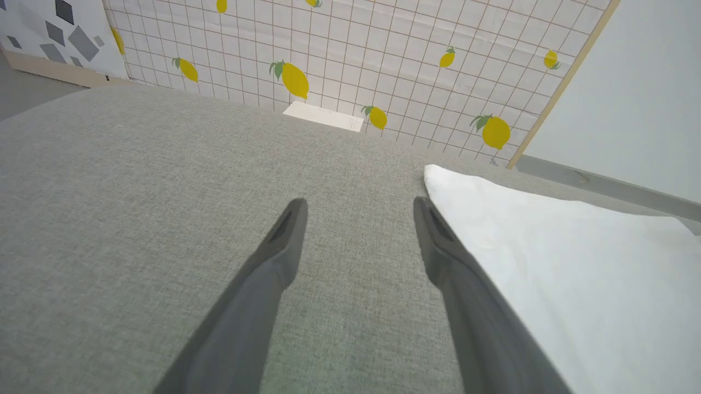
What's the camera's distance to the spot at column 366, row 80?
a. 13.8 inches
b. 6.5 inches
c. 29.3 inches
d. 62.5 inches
c. 29.3 inches

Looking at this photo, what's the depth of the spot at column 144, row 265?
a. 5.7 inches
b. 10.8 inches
a. 5.7 inches

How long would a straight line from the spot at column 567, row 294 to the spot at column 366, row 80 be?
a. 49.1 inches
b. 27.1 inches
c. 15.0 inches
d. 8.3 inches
b. 27.1 inches

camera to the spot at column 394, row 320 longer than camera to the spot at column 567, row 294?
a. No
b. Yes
a. No

